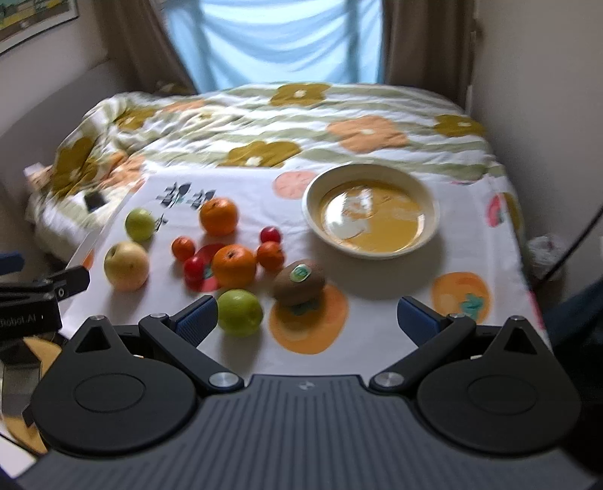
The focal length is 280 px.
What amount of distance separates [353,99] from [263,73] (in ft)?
2.438

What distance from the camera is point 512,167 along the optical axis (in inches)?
35.90

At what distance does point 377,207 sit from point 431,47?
1330 mm

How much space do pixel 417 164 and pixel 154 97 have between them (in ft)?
5.070

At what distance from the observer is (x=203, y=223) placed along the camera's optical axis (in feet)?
1.301

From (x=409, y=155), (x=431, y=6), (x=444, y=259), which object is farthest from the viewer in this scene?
(x=431, y=6)

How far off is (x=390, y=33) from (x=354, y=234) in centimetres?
139.8

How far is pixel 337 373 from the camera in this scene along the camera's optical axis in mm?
272

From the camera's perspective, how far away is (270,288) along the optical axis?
0.351 m

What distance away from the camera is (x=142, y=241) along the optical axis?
1.384 ft

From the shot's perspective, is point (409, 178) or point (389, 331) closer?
point (389, 331)

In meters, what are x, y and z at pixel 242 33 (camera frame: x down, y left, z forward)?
(-1.205, 0.380, 1.358)

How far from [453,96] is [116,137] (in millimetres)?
1767

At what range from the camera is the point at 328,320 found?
12.44 inches

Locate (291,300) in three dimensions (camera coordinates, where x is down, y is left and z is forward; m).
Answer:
(0.079, 0.016, 0.317)

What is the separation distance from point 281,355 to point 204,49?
72.71 inches

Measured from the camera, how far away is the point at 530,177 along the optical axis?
788mm

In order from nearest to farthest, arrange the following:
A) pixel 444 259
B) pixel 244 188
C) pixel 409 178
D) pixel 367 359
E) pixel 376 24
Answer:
1. pixel 367 359
2. pixel 444 259
3. pixel 409 178
4. pixel 244 188
5. pixel 376 24

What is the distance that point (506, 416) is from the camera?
0.036 meters

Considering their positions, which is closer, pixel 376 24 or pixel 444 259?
pixel 444 259

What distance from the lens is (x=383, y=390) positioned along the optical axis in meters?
0.055

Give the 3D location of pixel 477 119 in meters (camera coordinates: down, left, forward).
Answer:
(-0.590, -0.901, 1.182)

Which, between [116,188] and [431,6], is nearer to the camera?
[116,188]
